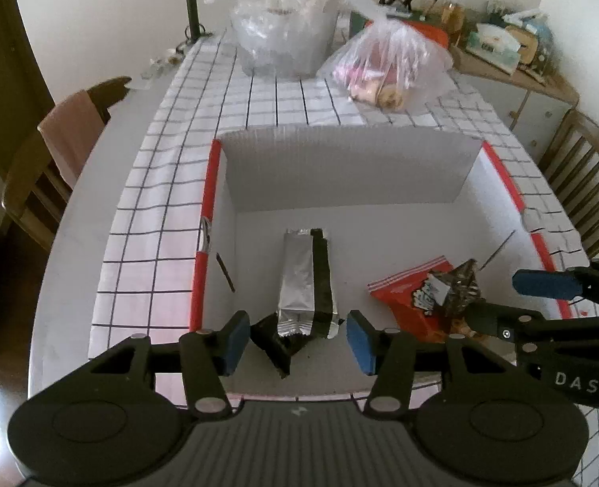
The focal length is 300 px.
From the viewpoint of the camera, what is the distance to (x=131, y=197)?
346mm

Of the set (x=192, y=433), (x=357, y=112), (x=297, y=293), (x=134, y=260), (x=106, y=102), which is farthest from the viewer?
(x=106, y=102)

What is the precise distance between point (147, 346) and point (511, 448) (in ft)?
0.329

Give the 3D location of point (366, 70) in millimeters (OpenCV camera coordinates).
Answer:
(111, -287, 427)

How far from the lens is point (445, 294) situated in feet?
0.737

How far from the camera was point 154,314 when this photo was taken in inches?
10.51

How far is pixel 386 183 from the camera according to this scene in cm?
31.1

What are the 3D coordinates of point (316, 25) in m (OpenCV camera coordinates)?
(0.030, -0.393, 0.431)

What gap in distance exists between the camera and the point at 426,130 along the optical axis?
0.840ft

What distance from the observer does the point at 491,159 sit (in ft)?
0.828

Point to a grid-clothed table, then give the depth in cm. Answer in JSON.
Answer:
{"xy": [150, 203], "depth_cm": 34.3}

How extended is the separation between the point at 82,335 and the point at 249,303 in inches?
7.65

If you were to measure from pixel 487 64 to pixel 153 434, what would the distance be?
3.240 ft

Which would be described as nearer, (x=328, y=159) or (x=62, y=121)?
(x=328, y=159)

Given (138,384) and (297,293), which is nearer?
(138,384)

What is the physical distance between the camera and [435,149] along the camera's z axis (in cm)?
27.4

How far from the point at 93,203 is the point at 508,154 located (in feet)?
2.216

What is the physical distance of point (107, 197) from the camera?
1.160ft
